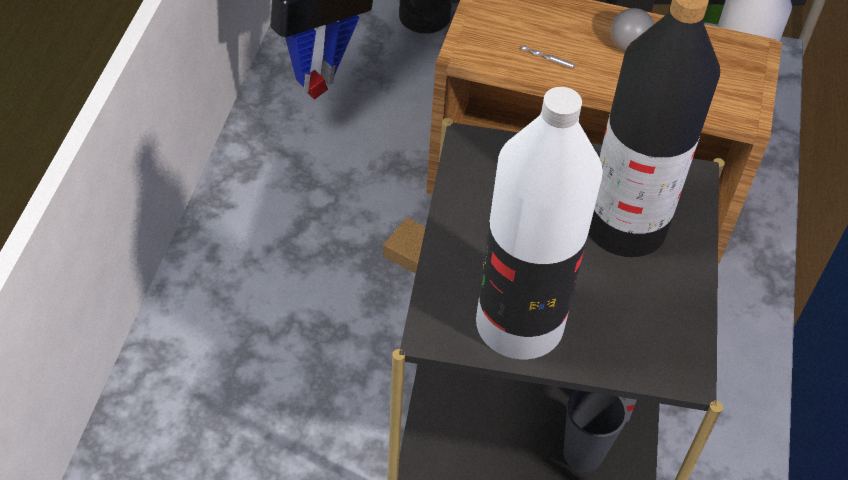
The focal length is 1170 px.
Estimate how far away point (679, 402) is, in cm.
112.0
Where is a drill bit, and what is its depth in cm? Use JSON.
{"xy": [549, 57], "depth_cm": 148.3}
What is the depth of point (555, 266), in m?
1.021
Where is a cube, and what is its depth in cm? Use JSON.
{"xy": [316, 85], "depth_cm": 159.4}
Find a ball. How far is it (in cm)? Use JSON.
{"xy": [629, 27], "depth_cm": 145.9}
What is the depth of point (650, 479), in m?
1.399
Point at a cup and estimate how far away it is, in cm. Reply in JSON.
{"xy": [593, 420], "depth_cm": 139.9}
